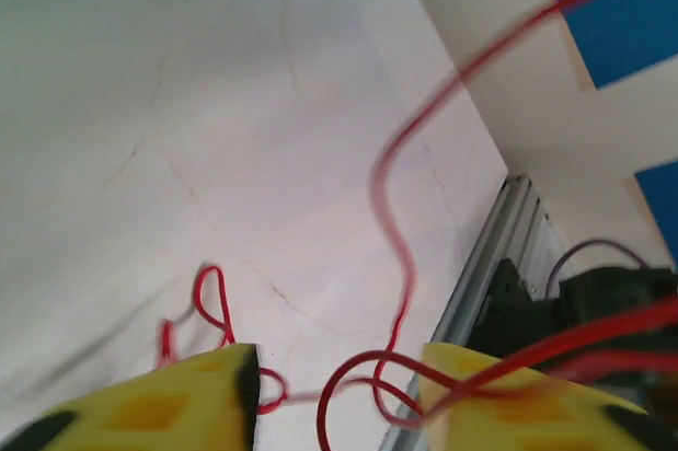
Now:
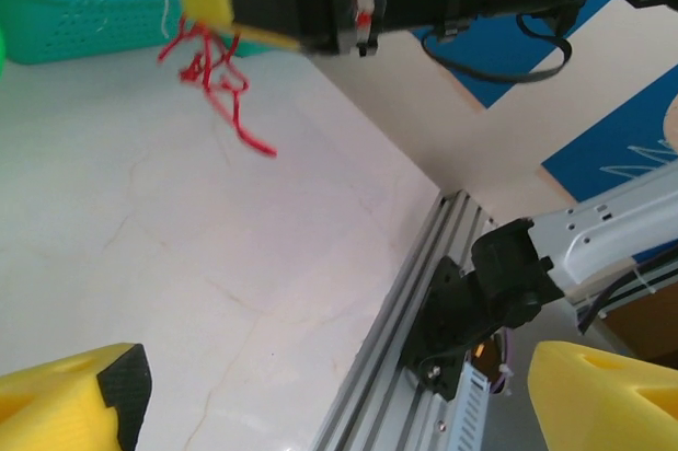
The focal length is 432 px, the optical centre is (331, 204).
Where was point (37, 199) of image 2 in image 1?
[0, 79]
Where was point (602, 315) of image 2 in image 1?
hidden
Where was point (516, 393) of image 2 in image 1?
hidden
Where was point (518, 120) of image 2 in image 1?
[630, 115]
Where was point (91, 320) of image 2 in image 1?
[64, 312]
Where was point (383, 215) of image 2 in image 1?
[454, 193]
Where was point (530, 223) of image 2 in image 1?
out of view
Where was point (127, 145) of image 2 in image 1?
[162, 19]
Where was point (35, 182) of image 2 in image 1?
[0, 46]
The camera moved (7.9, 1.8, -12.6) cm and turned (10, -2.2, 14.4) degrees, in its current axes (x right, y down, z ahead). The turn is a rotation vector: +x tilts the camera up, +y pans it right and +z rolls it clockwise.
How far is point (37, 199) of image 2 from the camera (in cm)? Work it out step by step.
In image 1: (0, 79)
Lens distortion: small
Corrected for the turn = (0, 79) rotated by (-10, 2.2, -14.4) degrees = (21, 238)
Shift in y = 238 − 199 = 39 px
Pixels from centre = 238 − 204 = 34 px
Depth = (focal length × move down − pixels from centre × move ahead) ÷ shift = (432 × 1.8 − 34 × (-12.6)) ÷ 39 = (777.6 − (-428.4)) ÷ 39 = 1206 ÷ 39 = 30.9 cm
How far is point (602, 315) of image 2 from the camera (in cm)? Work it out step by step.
In image 1: hidden, so can't triangulate
Depth ≈ 70.9 cm
